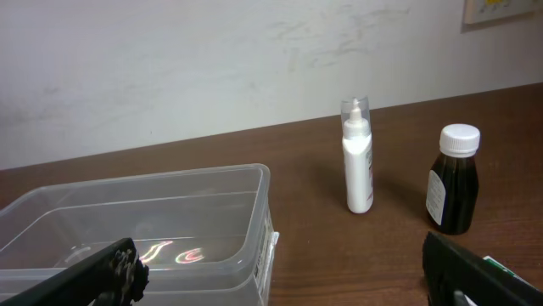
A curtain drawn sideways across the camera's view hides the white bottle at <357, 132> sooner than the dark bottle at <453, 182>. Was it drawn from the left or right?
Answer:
Left.
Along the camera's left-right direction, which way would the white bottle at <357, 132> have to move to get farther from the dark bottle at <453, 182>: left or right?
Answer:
Left.
